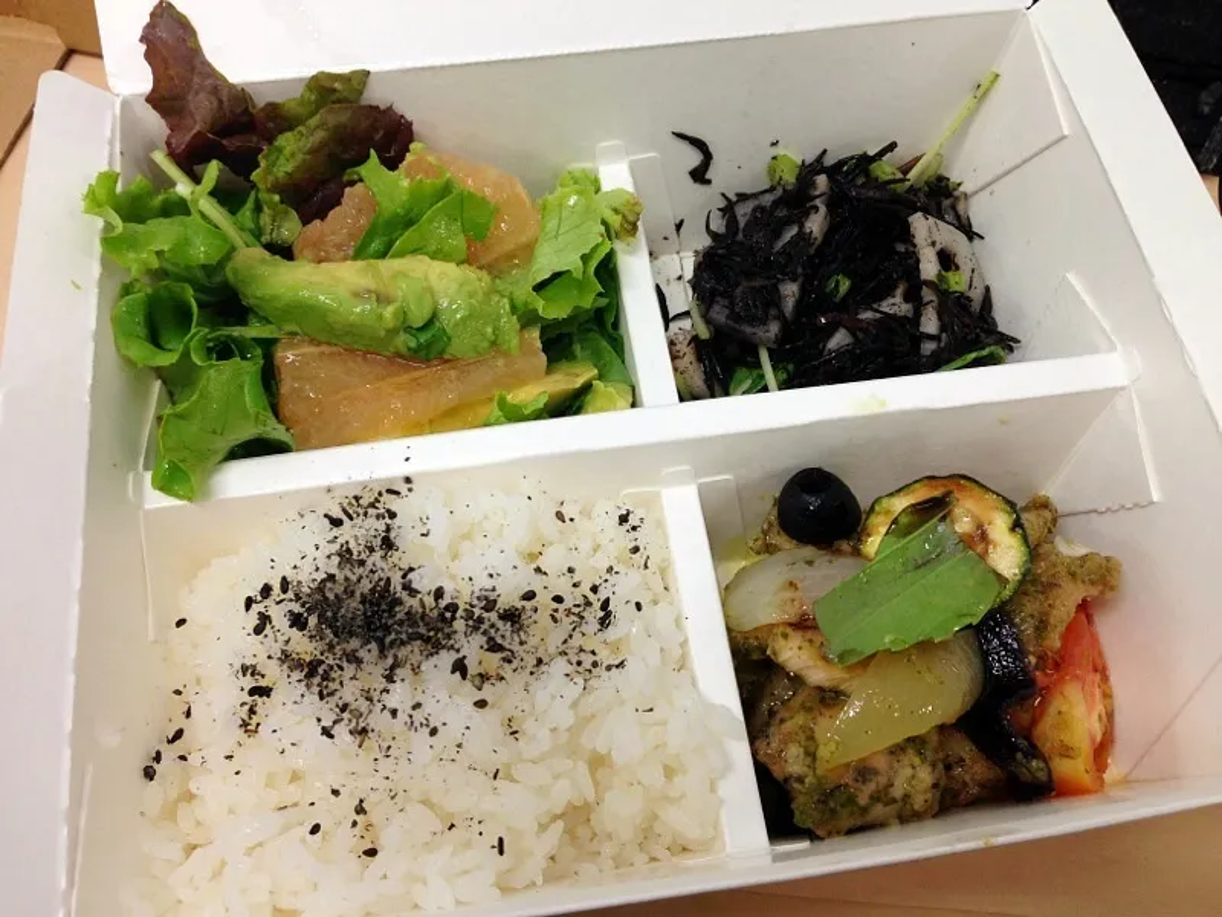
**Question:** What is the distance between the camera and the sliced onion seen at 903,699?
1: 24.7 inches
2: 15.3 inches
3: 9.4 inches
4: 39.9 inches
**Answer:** 3

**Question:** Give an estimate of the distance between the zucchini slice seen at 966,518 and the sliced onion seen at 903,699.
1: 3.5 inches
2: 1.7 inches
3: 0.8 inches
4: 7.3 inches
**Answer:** 2

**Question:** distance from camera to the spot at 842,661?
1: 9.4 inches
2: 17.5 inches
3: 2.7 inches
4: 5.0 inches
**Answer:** 1

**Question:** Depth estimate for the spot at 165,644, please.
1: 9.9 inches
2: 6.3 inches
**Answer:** 1

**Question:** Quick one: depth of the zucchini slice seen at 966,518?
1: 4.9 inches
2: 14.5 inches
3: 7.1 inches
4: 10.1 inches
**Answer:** 4

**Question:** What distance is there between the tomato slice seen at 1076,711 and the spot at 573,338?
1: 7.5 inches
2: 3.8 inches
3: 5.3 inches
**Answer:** 3

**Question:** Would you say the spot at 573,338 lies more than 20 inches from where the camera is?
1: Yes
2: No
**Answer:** 2

